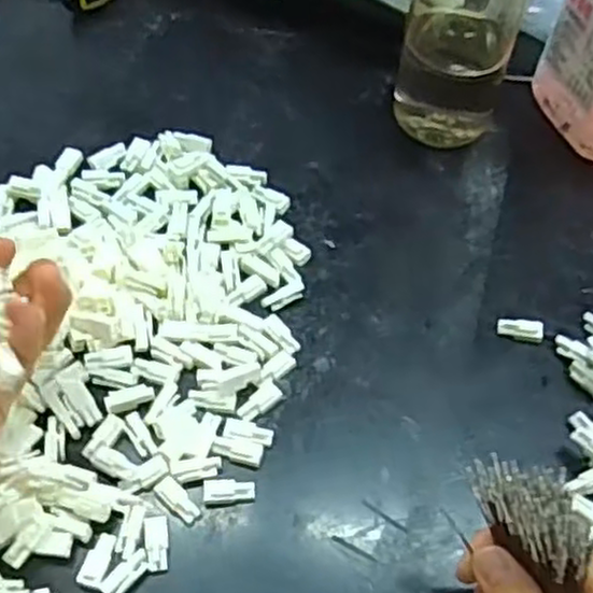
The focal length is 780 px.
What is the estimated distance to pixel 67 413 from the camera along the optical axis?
1.324 feet

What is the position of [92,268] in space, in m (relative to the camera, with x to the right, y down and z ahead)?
(-0.114, -0.015, 0.447)

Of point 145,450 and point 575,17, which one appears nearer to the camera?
point 145,450

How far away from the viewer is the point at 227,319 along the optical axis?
0.441 meters

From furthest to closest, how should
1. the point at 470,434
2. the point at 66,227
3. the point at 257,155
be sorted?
the point at 257,155
the point at 66,227
the point at 470,434

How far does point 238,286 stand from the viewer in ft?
1.490

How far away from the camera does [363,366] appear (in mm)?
434

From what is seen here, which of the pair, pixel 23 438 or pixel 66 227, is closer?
pixel 23 438

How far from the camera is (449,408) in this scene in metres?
0.420

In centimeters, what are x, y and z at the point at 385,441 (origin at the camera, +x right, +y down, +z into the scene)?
(4.7, 7.7, 40.8)

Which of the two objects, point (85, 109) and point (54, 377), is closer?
point (54, 377)

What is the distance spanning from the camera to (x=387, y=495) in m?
0.391

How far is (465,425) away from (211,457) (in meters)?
0.135

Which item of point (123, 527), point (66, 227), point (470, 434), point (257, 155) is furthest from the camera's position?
point (257, 155)

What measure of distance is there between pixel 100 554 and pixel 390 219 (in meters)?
0.262

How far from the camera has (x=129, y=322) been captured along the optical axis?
1.412ft

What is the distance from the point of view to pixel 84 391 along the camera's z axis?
16.19 inches

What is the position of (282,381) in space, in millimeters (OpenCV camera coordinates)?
(-7, 46, 422)

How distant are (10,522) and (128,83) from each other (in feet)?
1.064

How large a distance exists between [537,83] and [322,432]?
0.307 metres

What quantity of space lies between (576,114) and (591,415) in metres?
0.218

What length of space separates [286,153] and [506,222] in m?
0.151

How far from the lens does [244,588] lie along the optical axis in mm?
362
